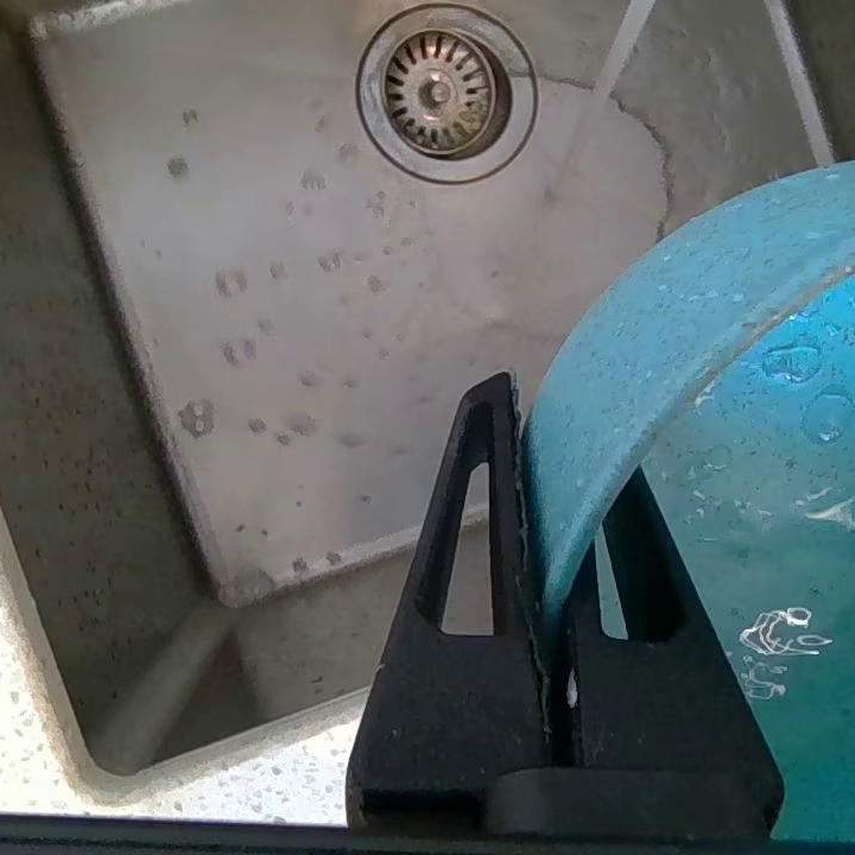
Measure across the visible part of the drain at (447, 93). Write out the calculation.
Real size ≈ 12.1 cm
Endpoints: (358, 93), (536, 93)
Apparent size = 536 − 358 = 178 px
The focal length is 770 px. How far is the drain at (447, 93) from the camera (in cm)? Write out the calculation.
Depth = focal length × real size ÷ apparent size = 770 × 12.1 ÷ 178 = 52.3 cm
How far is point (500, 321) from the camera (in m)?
0.514
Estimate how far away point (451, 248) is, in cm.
51.4
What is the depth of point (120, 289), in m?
0.484
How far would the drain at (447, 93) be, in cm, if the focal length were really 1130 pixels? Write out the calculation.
Depth = focal length × real size ÷ apparent size = 1130 × 12.1 ÷ 178 = 76.8 cm
